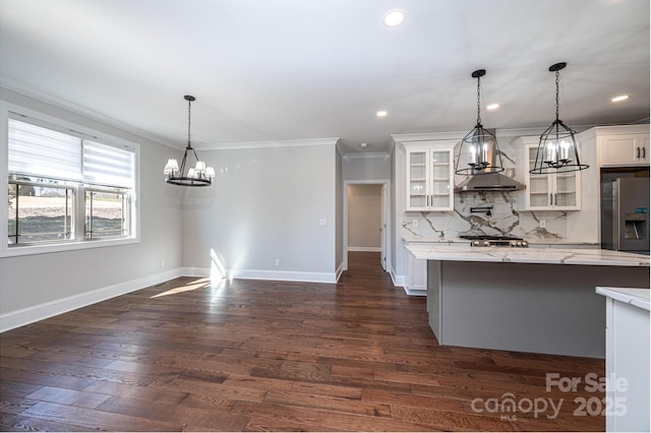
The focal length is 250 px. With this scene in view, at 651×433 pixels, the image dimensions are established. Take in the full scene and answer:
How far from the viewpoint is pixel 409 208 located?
4250mm

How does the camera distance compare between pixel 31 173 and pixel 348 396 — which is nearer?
pixel 348 396

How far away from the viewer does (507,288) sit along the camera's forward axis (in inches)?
91.7

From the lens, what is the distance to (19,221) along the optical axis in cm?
287

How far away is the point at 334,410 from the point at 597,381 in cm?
207

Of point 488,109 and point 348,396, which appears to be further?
point 488,109

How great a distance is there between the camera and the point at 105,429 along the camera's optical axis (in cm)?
147

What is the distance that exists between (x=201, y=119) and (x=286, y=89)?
1.67m

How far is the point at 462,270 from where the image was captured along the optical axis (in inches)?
93.4

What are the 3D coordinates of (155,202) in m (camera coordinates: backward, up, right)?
(-4.57, 0.26, -3.16)

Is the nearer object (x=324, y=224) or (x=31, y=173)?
(x=31, y=173)

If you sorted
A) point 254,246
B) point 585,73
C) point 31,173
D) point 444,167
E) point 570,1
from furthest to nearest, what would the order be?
1. point 254,246
2. point 444,167
3. point 31,173
4. point 585,73
5. point 570,1

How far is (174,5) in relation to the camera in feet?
5.47

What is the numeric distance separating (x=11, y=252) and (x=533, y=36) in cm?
550

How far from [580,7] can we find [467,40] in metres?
0.67

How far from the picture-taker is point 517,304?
7.61ft

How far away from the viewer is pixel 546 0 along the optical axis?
64.2 inches

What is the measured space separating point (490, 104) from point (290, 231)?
372 cm

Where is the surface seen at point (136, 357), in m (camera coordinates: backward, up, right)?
(-2.22, -1.27, -1.70)

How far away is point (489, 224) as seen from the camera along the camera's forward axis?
425 cm

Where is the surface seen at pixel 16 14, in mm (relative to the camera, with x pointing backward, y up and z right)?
(-1736, 1425, -2178)

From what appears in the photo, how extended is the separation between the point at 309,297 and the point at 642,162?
500 cm

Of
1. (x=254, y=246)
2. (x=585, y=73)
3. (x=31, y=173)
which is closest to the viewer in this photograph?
(x=585, y=73)
